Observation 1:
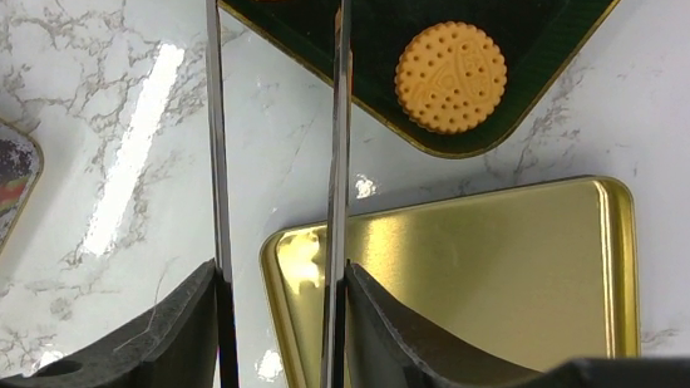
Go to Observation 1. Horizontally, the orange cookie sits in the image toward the right.
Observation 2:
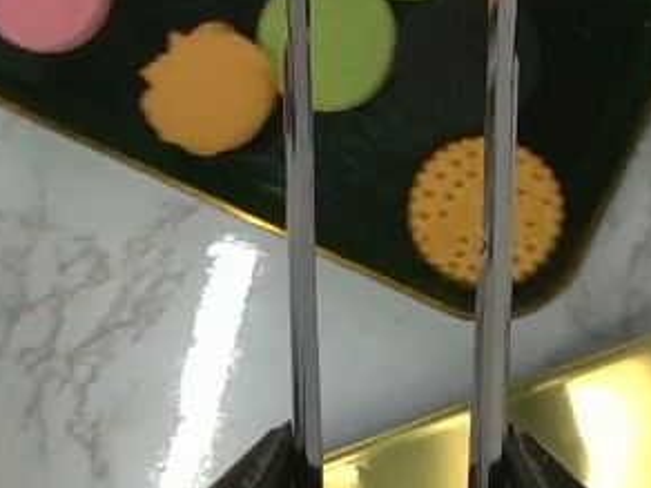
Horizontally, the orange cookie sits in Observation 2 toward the right.
